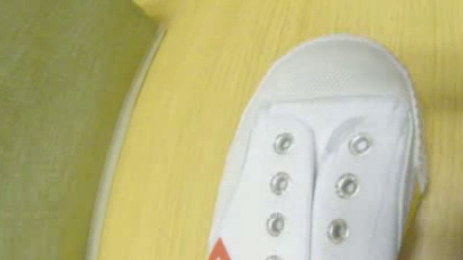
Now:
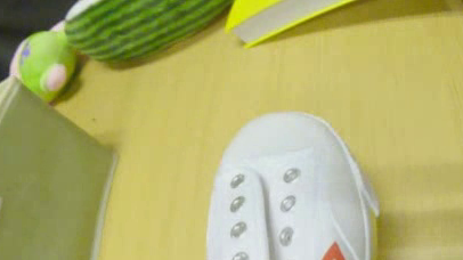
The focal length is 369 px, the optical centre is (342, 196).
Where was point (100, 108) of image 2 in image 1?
out of view
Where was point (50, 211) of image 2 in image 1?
[44, 108]
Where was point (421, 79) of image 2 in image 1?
out of view
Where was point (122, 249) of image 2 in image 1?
[151, 171]
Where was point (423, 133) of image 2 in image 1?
out of view
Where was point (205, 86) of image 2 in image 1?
out of view
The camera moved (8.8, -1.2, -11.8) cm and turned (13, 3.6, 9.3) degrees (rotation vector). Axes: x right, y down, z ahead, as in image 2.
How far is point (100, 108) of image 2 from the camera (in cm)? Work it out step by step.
In image 1: out of view, so can't triangulate
Estimated depth ≈ 41.7 cm
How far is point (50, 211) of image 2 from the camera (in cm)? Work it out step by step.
In image 1: (44, 108)
Lens distortion: too large to triangulate
Estimated depth ≈ 27.5 cm
